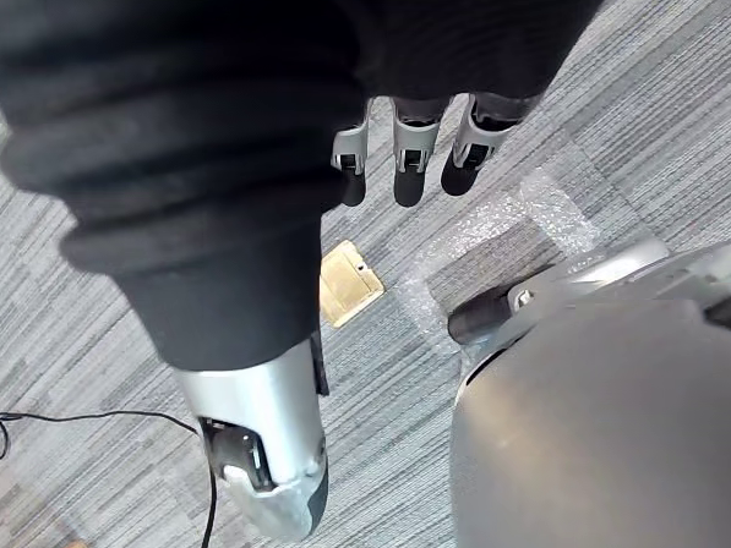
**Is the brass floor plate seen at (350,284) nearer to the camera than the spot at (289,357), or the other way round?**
spot at (289,357)

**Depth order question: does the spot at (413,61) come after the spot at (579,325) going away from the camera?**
No

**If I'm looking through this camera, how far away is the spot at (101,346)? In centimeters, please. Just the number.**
72

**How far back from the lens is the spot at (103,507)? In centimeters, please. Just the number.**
71

